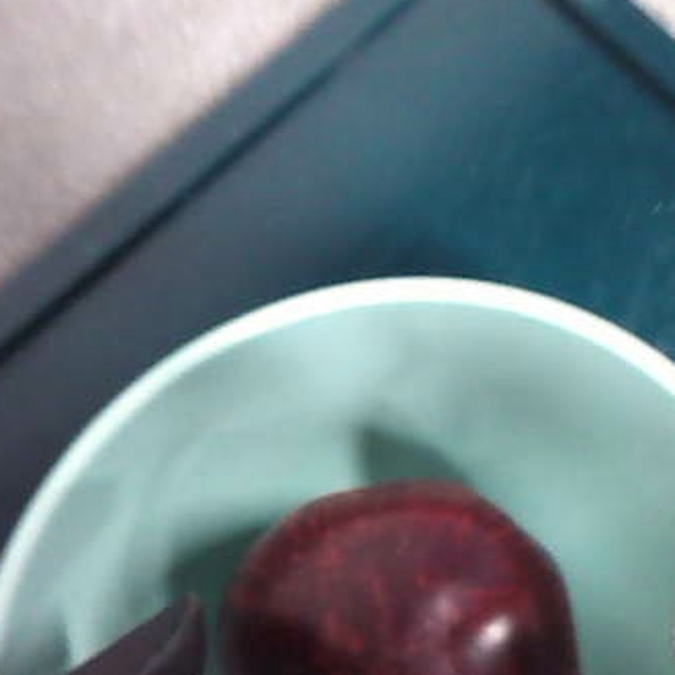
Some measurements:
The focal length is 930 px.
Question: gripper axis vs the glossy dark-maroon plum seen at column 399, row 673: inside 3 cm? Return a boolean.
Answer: True

